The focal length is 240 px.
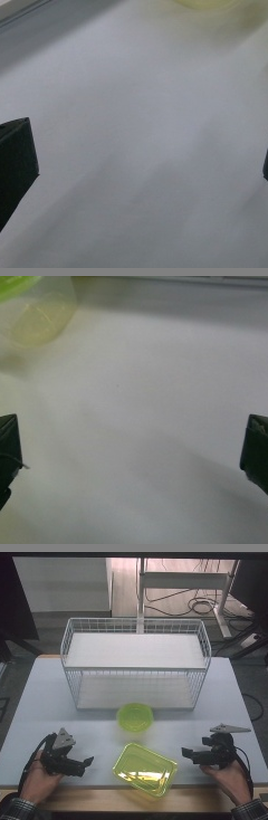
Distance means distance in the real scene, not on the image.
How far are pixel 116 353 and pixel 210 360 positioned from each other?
0.220 ft

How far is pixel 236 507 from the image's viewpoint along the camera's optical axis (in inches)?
4.66

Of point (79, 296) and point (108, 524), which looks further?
point (79, 296)

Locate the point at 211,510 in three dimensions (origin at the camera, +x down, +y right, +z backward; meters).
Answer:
(0.048, 0.037, -0.120)

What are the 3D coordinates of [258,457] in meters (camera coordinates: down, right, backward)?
(0.016, 0.041, -0.086)

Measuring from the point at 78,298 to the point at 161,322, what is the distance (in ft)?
0.312

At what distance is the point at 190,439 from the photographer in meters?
0.139

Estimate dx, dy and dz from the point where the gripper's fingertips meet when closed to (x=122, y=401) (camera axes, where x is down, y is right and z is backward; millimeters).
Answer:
(-12, -5, -49)

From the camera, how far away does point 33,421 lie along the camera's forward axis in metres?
0.171

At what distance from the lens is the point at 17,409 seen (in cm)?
18.0

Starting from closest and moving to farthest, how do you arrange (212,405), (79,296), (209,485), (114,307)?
(209,485) → (212,405) → (114,307) → (79,296)

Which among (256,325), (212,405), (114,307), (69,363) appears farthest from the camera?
(114,307)

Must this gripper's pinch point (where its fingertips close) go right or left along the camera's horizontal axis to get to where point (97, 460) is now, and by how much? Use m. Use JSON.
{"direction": "left", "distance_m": 0.019}

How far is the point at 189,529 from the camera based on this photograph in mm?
118

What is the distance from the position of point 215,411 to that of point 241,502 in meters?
0.049

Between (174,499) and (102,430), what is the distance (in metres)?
0.060

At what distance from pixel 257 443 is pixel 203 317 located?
0.124 metres

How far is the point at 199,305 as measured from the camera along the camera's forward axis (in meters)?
0.189

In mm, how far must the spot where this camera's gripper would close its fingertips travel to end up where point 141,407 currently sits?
45

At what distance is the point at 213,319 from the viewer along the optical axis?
17.9 centimetres

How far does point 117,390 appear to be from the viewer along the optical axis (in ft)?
0.549

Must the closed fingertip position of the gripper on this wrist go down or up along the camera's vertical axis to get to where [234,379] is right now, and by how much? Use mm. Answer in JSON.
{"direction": "up", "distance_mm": 25}

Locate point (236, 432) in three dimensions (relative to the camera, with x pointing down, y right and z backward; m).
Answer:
(0.012, 0.054, -0.135)

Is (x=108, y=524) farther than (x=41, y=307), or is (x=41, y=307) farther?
(x=41, y=307)

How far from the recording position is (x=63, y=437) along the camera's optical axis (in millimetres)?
159

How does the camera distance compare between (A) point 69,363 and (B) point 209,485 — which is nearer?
(B) point 209,485

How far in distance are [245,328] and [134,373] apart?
78 mm
